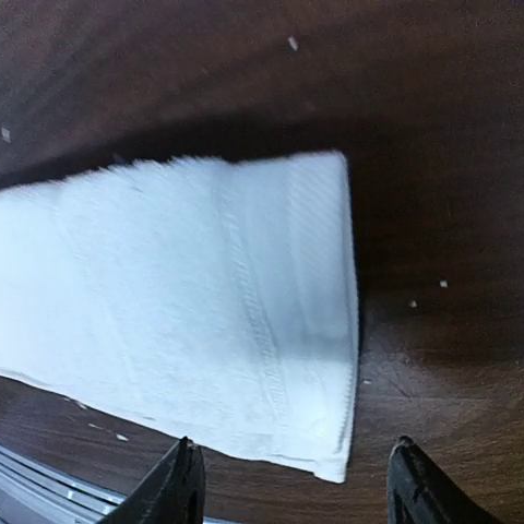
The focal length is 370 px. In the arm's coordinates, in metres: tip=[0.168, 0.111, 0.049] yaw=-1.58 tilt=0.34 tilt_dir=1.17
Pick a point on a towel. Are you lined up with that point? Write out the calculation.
Towel: at (223, 362)
Going straight down, the gripper lands at: (324, 388)
Offset right in the picture ~ -0.038 m
Offset up in the picture ~ 0.006 m
Picture right, in the arm's axes = (cos(yaw), sin(yaw)) = (cos(-1.58), sin(-1.58)) = (-0.009, -1.000)
Picture up, in the arm's axes = (-sin(yaw), cos(yaw)) = (1.000, -0.009)
Move = offset right * picture right + offset up * picture up = -0.038 * (-0.009, -1.000) + 0.006 * (1.000, -0.009) = (0.006, 0.038) m
Goal = tip + move = (0.168, 0.111) + (0.006, 0.038) = (0.174, 0.149) m
Distance to move = sqrt(0.006**2 + 0.038**2) = 0.038 m
Lined up (within 0.02 m)? 0.038 >= 0.02, so no
